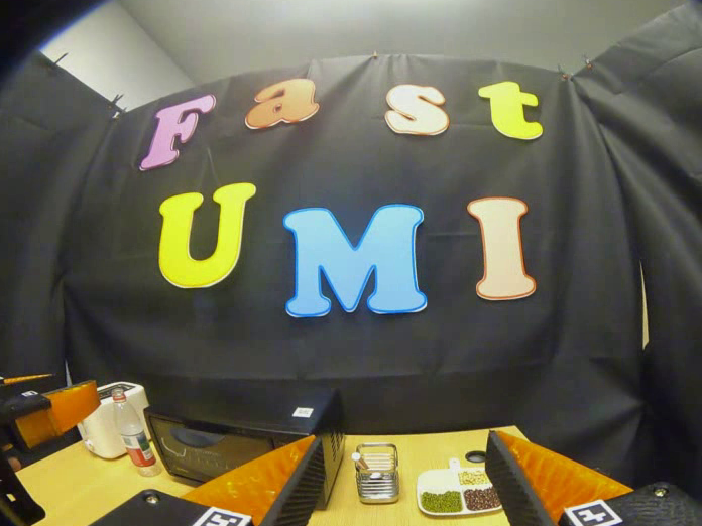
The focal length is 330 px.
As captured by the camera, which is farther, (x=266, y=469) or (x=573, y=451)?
(x=573, y=451)

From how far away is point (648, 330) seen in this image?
55.4 cm

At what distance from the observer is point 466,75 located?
880 millimetres

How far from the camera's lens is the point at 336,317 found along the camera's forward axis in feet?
2.478

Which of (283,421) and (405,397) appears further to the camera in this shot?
(405,397)

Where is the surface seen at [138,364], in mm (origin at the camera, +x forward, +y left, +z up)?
(817, 689, -322)

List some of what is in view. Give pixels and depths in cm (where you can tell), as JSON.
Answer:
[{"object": "oven", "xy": [235, 445], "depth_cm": 40.2}, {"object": "wire holder", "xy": [377, 473]}]

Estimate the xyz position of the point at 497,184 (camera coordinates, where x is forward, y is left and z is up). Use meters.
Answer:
(0.776, -0.378, 0.248)

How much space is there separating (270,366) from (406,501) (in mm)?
487

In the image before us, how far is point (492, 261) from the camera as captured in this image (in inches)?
28.92

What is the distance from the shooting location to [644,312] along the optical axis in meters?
0.584

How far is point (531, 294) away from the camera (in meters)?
0.706

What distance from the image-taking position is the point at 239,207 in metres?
0.839

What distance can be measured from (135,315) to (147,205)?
396 millimetres

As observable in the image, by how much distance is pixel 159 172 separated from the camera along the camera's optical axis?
3.010 ft

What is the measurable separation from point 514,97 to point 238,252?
100.4 cm

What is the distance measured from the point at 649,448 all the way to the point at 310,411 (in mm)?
866

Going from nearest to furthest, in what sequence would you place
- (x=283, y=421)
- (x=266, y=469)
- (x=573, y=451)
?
(x=266, y=469), (x=283, y=421), (x=573, y=451)
